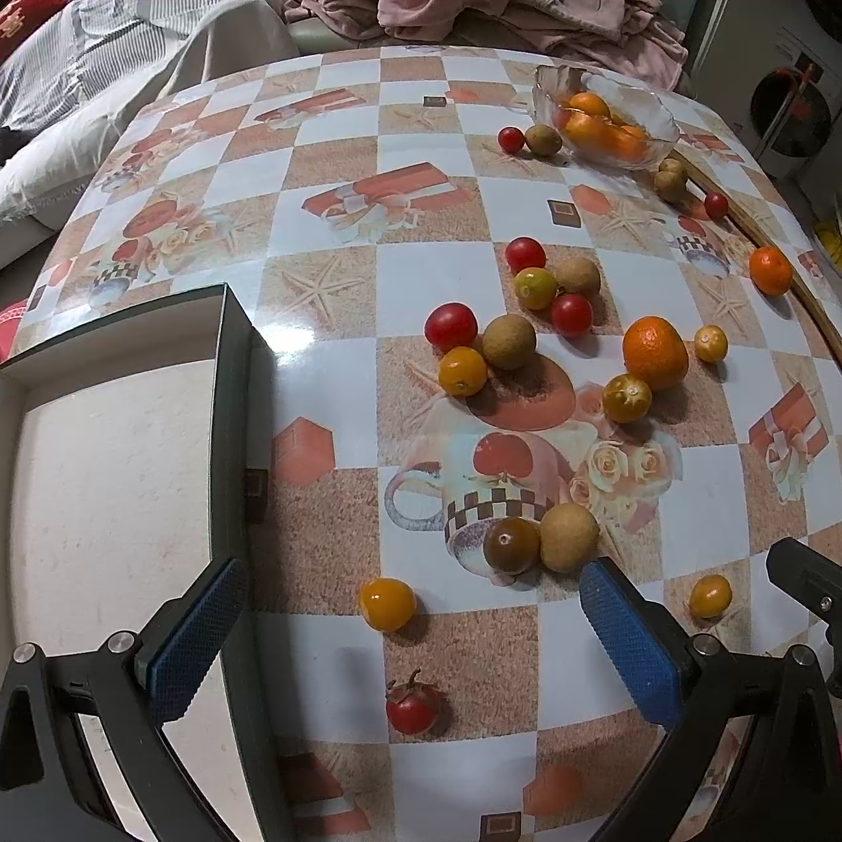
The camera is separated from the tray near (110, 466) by 17 centimetres.
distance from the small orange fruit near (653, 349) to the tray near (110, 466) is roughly 28 centimetres
